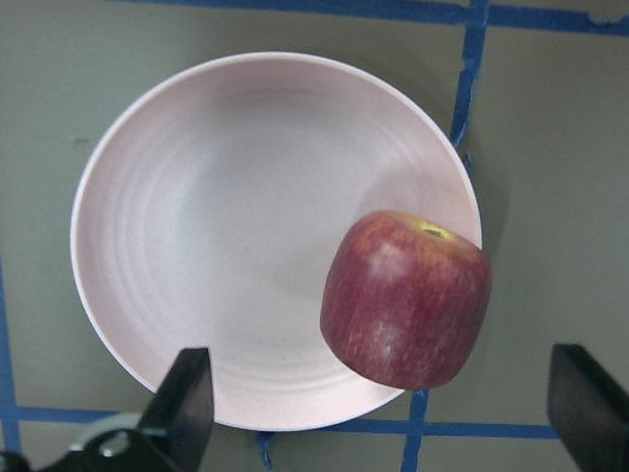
(1) distance camera point (429, 99)
Answer in mm. A rough figure will do.
Solution: ~277mm
(2) Which has the larger depth value, point (189, 206) or point (368, 373)?
Solution: point (189, 206)
(3) Give the depth of point (23, 366) relative to the camera. Answer in mm. A rough figure will do.
Solution: ~329mm
(4) I'd like the distance from the camera to point (274, 330). Answer in mm. A rough figure will do.
Solution: ~316mm
(5) Tell me the distance from the viewpoint to point (491, 434). Answer in mm. A rough figure will do.
Solution: ~344mm
